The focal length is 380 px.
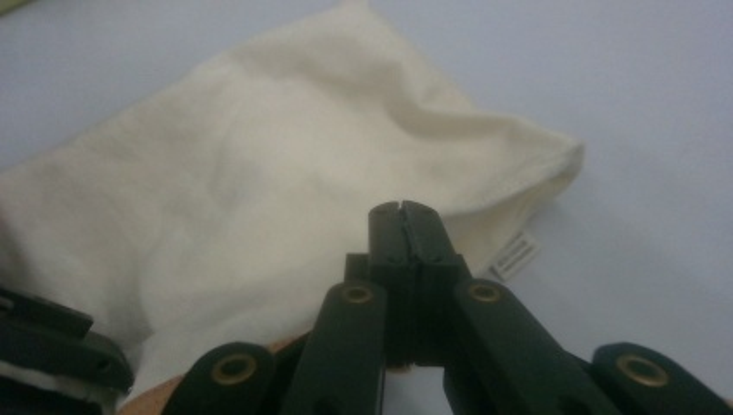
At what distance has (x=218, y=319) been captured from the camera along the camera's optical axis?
92 millimetres

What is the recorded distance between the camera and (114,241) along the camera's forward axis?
5.36 inches

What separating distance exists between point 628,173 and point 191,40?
0.707 ft

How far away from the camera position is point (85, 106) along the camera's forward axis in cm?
18.2

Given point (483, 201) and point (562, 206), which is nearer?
point (483, 201)

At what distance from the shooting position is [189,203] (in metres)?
0.14

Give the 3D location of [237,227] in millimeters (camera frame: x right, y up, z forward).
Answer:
(-46, -7, 136)

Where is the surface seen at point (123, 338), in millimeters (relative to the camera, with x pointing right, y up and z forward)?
(-73, -39, 113)

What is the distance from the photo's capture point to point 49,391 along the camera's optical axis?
0.360 ft

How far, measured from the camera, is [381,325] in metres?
0.06

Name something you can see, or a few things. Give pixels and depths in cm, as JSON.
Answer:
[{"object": "small white label", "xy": [517, 255], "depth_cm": 13.7}]

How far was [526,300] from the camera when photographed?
13.1 cm

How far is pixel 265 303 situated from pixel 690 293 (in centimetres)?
14.1

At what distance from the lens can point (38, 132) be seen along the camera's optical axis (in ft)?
0.58

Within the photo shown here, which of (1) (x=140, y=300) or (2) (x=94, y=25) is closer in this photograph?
(1) (x=140, y=300)

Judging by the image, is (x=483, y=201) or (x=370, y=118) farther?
(x=370, y=118)

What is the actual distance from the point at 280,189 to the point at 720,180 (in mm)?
169

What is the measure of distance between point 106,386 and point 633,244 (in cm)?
17.2
